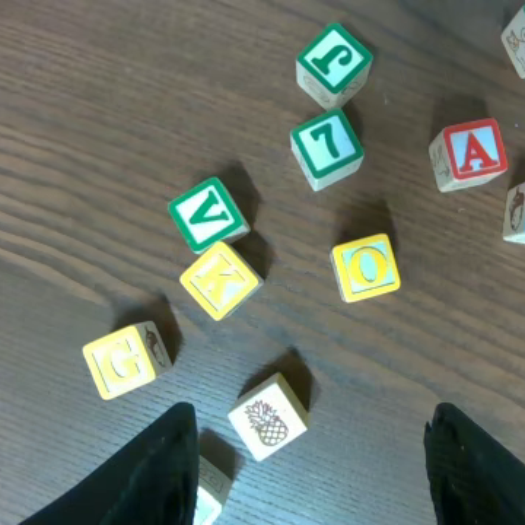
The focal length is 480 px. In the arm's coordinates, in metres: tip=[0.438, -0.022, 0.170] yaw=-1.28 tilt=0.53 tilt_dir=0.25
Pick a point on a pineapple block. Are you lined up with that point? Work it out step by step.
Pineapple block: at (267, 416)
Going straight down, the gripper lands at: (298, 346)
Gap right in the picture ~ -0.016 m
Gap up in the picture ~ -0.032 m
Picture right, in the arm's axes = (cos(yaw), sin(yaw)) = (cos(-1.28), sin(-1.28)) = (0.287, -0.958)
Picture up, in the arm's axes = (-sin(yaw), cos(yaw)) = (0.958, 0.287)
Move = gap right * picture right + gap up * picture up = -0.016 * (0.287, -0.958) + (-0.032) * (0.958, 0.287) = (-0.035, 0.006) m
Target = tip + move = (0.438, -0.022) + (-0.035, 0.006) = (0.403, -0.016) m
Length of the move = sqrt((-0.035)**2 + 0.006**2) = 0.036 m
Lined up (within 0.02 m)? 0.036 >= 0.02, so no
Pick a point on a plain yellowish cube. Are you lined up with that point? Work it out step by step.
Plain yellowish cube: at (127, 359)
Going straight down, the gripper lands at: (298, 346)
Gap right in the picture ~ -0.087 m
Gap up in the picture ~ -0.004 m
Picture right, in the arm's axes = (cos(yaw), sin(yaw)) = (cos(-1.28), sin(-1.28)) = (0.287, -0.958)
Picture up, in the arm's axes = (-sin(yaw), cos(yaw)) = (0.958, 0.287)
Move = gap right * picture right + gap up * picture up = -0.087 * (0.287, -0.958) + (-0.004) * (0.958, 0.287) = (-0.029, 0.082) m
Target = tip + move = (0.438, -0.022) + (-0.029, 0.082) = (0.409, 0.060) m
Length of the move = sqrt((-0.029)**2 + 0.082**2) = 0.087 m
Lined up (within 0.02 m)? 0.087 >= 0.02, so no
